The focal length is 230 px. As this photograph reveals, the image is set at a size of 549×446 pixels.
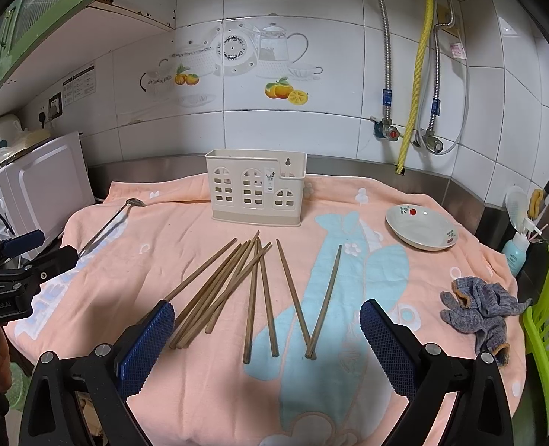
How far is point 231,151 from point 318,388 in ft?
1.47

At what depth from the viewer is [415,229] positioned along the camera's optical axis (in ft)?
1.53

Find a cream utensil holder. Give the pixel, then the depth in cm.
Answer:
(255, 187), 43.6 cm

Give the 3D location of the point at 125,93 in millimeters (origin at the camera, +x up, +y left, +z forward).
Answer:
(369, 404, 459)

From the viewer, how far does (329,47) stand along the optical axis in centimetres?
40.4

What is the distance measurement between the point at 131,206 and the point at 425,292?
0.66 metres

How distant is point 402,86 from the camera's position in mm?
425

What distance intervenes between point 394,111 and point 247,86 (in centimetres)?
36.1

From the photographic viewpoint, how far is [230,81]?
0.46 metres

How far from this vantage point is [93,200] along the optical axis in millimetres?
545

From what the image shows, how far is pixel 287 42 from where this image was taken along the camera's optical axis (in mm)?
405

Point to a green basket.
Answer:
[547,319]

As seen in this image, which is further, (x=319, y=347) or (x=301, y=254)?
(x=301, y=254)

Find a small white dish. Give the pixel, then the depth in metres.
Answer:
(420, 226), 0.475 metres

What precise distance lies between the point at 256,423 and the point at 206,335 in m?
0.13

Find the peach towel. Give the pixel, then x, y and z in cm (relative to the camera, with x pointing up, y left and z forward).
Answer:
[176,394], at (-18.1, 10.3, 17.6)

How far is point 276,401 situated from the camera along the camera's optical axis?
0.18 m

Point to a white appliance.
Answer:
(42, 182)

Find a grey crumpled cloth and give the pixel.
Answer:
(482, 312)

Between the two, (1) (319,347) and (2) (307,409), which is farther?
(1) (319,347)

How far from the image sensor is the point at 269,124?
1.691 ft

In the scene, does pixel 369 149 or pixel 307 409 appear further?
pixel 369 149

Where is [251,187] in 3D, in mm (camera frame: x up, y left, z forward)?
(68, 45, 436)
